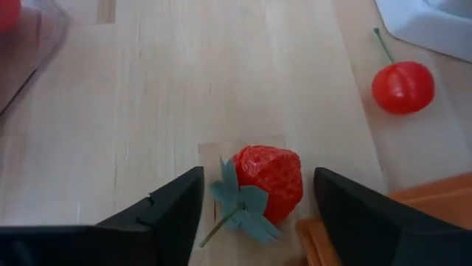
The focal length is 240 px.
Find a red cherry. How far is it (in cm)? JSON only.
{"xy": [402, 87], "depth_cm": 10.8}
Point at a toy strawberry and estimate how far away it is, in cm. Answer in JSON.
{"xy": [269, 181], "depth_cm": 9.1}
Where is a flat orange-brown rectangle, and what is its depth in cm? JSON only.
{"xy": [435, 196], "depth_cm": 9.6}
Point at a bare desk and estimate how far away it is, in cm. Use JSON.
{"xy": [147, 111], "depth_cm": 12.4}
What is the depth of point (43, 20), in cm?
14.0
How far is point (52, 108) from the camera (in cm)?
12.4
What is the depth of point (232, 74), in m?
0.130
